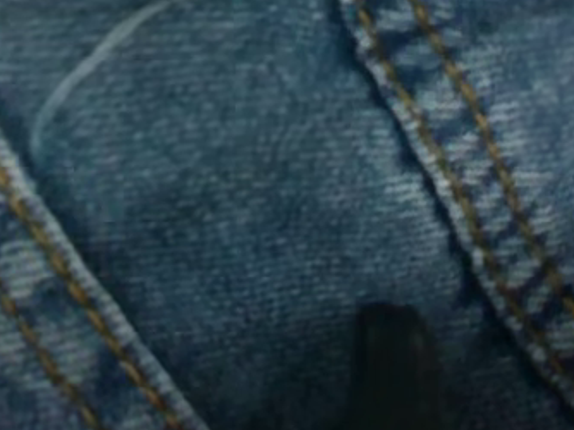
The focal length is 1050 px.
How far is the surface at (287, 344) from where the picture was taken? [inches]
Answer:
I'd say 4.8 inches.
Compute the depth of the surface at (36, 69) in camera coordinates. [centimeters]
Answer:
Roughly 12.0 centimeters.
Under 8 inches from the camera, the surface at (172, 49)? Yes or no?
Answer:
yes
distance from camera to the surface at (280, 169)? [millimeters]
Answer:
Estimated at 123 millimeters.
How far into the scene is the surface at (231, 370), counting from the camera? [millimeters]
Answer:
Its depth is about 121 millimeters.
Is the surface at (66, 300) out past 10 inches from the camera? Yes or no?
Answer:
no
